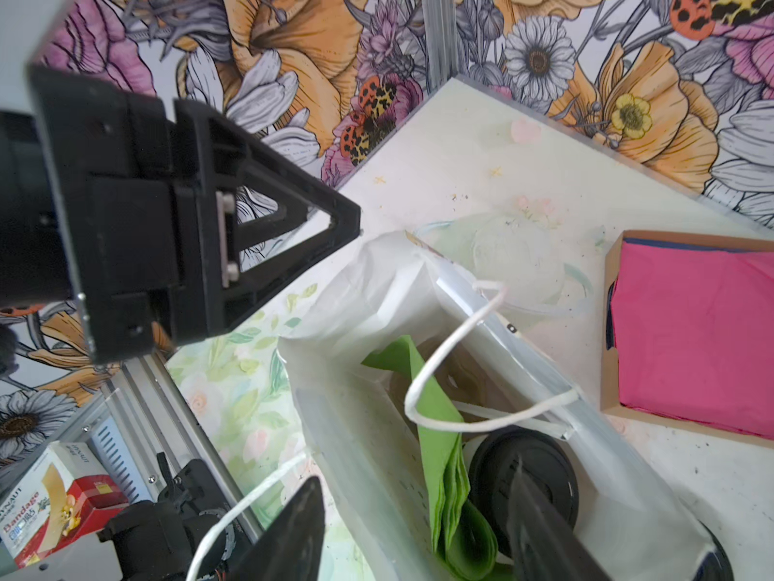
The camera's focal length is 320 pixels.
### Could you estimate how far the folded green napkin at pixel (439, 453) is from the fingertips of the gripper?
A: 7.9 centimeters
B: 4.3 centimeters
A

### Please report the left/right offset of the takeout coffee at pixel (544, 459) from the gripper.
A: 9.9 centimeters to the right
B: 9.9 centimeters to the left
A

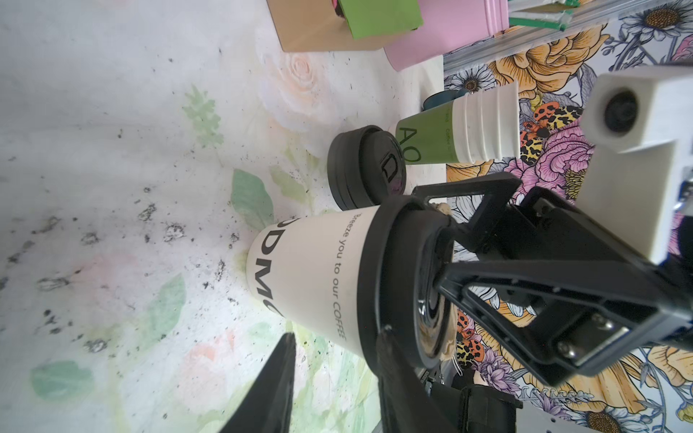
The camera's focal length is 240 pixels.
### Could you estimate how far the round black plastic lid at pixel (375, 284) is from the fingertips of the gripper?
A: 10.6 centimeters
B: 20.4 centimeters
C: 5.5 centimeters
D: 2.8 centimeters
D

